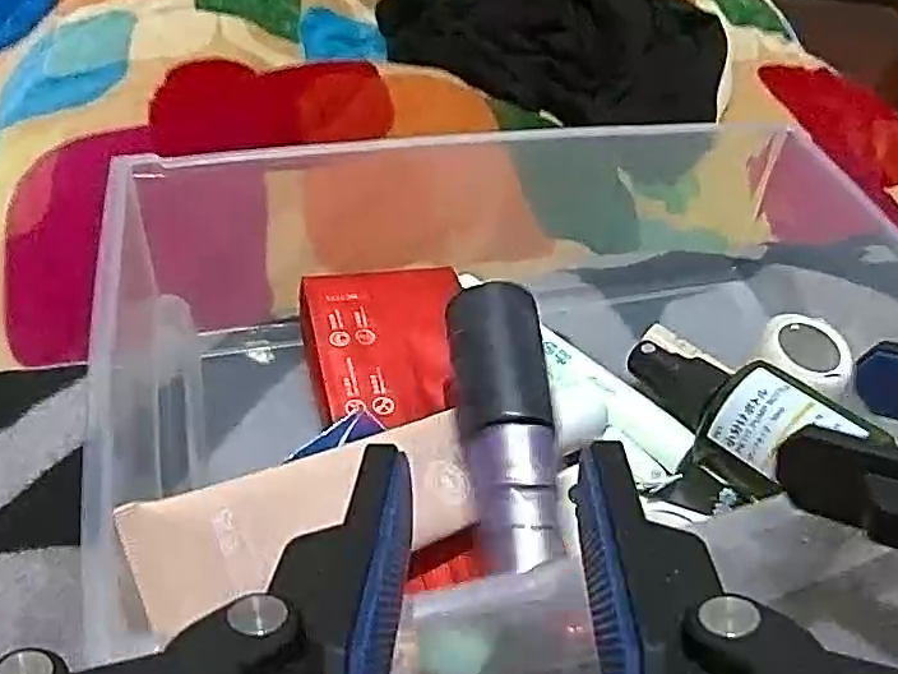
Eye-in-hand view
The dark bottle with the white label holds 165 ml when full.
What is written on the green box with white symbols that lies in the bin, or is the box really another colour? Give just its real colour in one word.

Red

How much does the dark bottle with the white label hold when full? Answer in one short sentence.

It holds 165 ml when full.

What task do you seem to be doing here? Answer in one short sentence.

I seem to be picking up or putting down a black and silver cylinder at a clear plastic bin of small items.

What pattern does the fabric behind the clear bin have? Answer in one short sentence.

It has large, rounded patches of bright colours on a pale yellow background.

Find the true width of the black cap at column 509, row 405. (Unit: m)

Roughly 0.024 m.

